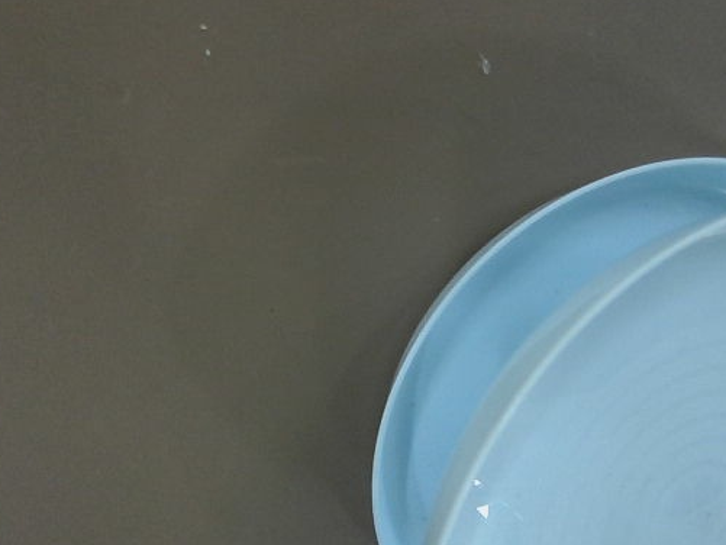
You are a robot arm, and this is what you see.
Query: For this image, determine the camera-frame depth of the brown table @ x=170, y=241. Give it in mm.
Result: Close to 185 mm.
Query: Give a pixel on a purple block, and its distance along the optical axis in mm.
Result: This photo doesn't show any purple block.
